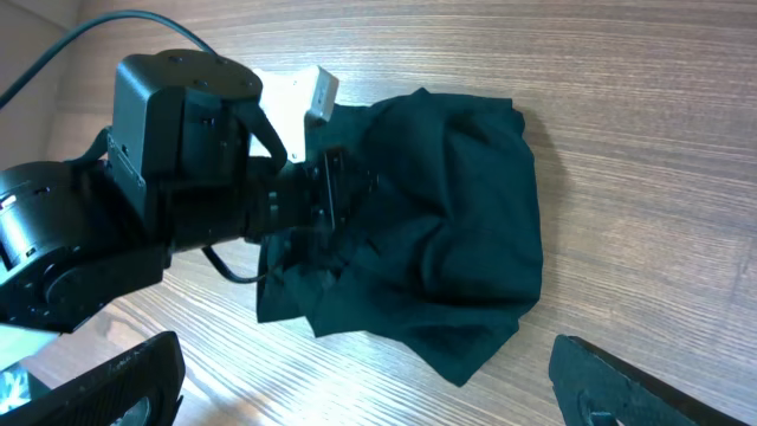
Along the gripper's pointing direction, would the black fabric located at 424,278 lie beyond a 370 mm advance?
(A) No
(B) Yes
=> A
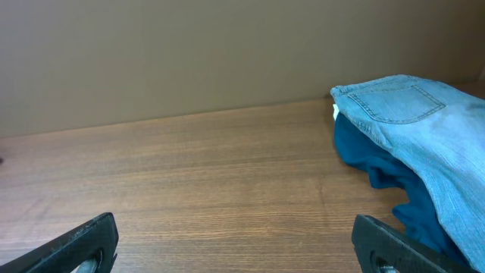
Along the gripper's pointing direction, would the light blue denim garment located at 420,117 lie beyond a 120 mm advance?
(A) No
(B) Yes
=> B
